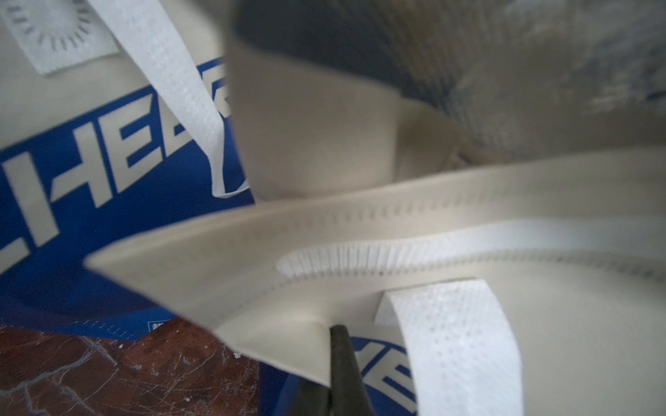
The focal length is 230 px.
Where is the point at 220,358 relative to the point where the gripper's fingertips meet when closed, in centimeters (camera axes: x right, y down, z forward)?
(-9.6, 7.1, 10.5)

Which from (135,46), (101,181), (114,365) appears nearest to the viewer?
(135,46)

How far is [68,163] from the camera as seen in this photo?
0.081m

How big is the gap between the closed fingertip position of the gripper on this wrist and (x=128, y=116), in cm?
11.9

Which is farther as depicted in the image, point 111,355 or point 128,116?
point 111,355

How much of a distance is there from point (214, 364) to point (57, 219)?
0.165 m

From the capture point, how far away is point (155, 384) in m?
0.178

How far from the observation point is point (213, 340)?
8.15 inches

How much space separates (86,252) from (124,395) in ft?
0.467

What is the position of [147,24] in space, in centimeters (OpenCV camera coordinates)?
(-5.6, -5.2, 7.1)

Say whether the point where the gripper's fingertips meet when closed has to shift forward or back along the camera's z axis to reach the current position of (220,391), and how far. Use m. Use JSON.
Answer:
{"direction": "forward", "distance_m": 0.092}

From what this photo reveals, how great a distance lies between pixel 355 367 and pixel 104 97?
0.124 m

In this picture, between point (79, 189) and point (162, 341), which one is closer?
point (79, 189)

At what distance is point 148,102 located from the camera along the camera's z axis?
0.102 meters

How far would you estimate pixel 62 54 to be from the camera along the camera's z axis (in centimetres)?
7.1

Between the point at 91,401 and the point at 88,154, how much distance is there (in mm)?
181

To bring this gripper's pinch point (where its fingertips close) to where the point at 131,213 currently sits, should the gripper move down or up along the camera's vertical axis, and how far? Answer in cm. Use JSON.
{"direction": "up", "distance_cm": 4.8}

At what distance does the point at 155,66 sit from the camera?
0.241ft

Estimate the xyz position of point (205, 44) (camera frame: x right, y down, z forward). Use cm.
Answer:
(-6.3, -7.7, 11.7)

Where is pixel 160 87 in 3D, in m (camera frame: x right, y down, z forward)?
(-0.055, -0.036, 0.075)

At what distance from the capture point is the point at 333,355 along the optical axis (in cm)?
7.7

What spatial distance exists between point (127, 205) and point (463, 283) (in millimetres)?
136

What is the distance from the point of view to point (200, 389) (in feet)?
0.606

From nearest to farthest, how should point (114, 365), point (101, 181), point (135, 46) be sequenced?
point (135, 46) < point (101, 181) < point (114, 365)

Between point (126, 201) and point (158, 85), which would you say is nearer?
point (158, 85)

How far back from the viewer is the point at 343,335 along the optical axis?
0.283ft

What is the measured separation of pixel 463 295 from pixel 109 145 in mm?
134
